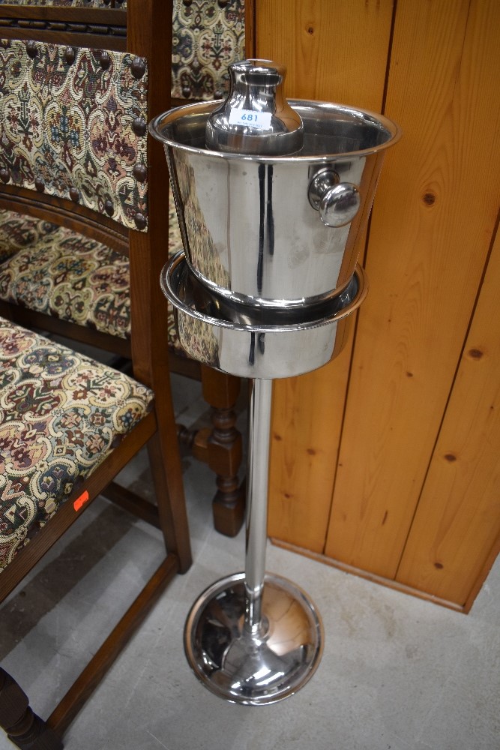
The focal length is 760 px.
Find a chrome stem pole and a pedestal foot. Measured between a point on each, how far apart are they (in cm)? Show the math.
Chrome stem pole: at (256, 500), depth: about 96.6 cm
Pedestal foot: at (258, 649), depth: about 111.5 cm
Offset across the image: about 24.2 cm
Depth offset = 111.5 - 96.6 = 14.9 cm
Distance = sqrt(offset across the image^2 + depth offset^2) = sqrt(24.2^2 + 14.9^2) = 28.4 cm
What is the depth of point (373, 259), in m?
0.89
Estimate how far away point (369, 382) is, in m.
1.00
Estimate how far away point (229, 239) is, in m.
0.69
